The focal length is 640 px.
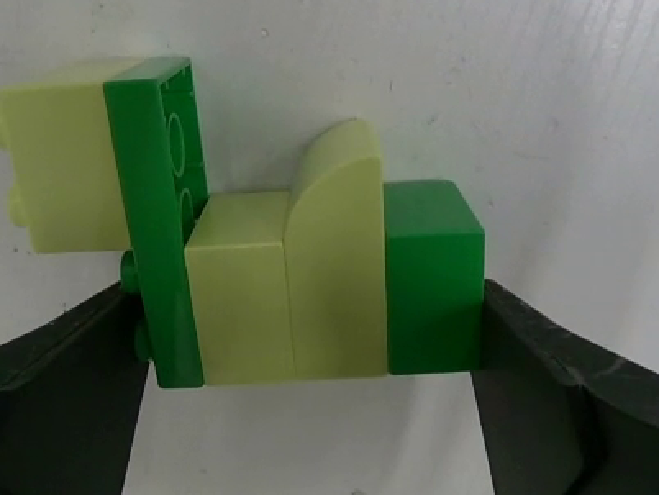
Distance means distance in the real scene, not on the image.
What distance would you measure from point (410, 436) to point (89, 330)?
101 mm

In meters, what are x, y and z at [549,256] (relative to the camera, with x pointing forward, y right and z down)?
(0.160, 0.055, 0.002)

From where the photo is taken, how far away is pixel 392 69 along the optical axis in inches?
5.56

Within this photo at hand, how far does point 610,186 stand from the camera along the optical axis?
0.153m

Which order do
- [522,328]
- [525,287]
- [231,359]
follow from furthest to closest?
[525,287] → [231,359] → [522,328]

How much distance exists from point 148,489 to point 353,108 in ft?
0.404

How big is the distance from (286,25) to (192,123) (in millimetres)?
29

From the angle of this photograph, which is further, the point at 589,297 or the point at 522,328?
the point at 589,297

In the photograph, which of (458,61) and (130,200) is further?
(458,61)

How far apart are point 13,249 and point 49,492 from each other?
0.259ft

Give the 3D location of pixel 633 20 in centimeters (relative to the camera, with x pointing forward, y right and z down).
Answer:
(13.8, 6.7, -5.0)

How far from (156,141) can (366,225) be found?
0.136 feet

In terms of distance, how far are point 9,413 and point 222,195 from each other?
0.246ft

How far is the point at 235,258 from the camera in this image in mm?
123

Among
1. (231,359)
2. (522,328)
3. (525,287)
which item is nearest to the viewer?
(522,328)

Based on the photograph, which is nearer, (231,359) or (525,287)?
(231,359)

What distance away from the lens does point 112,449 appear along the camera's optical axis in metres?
0.121

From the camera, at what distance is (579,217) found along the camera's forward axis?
0.511ft

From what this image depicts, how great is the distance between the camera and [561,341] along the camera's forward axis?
10.2 centimetres

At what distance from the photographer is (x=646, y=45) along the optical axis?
140 millimetres

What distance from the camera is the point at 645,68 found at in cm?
14.2

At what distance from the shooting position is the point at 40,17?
13.6 cm

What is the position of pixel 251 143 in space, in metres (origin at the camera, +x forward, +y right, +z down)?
(0.147, -0.018, -0.024)
